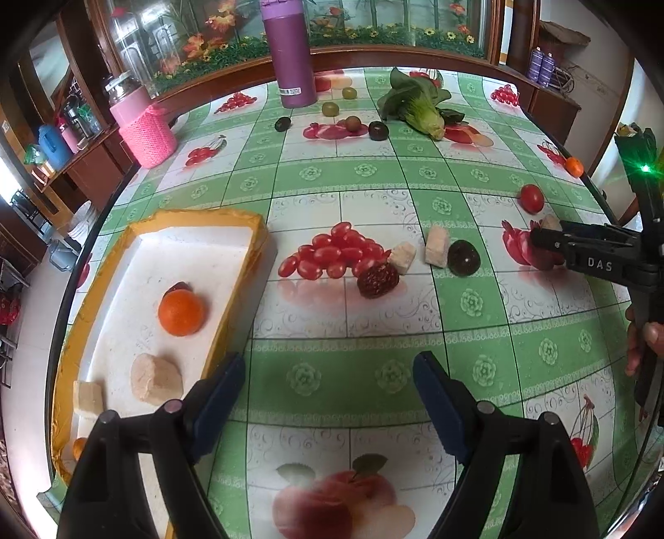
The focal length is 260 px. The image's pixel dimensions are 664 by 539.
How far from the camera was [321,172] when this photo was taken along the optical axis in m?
0.250

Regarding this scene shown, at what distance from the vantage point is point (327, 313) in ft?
0.582

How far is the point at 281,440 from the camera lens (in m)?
0.139

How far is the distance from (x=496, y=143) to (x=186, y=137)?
0.524 meters

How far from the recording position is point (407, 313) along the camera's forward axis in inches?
6.75

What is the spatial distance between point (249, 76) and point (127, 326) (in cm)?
113.8

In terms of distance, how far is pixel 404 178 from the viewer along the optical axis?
23.6 cm

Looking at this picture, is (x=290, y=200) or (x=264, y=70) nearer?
(x=290, y=200)

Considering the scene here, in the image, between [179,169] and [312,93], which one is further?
[312,93]

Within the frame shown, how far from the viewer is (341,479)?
0.405 ft

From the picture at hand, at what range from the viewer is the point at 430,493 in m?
0.111

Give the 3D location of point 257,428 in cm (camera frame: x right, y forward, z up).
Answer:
(-4.6, 14.4, -9.3)

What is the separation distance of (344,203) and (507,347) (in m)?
0.184

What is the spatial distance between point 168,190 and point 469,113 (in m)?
0.494

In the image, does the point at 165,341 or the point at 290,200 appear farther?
the point at 290,200

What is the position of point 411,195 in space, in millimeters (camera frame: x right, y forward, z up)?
(80, 224, 87)

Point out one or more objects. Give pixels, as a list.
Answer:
- yellow-rimmed tray (104,265)

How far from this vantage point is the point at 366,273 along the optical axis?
17.3 cm
